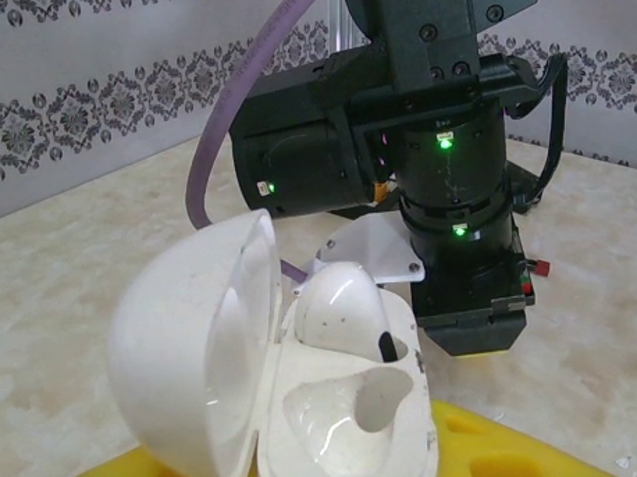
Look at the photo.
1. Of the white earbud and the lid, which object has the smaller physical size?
The white earbud.
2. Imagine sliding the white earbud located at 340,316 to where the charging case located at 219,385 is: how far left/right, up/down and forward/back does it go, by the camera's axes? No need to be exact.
Left: 1 cm, down: 0 cm and back: 2 cm.
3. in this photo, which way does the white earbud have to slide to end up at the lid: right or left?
Left.
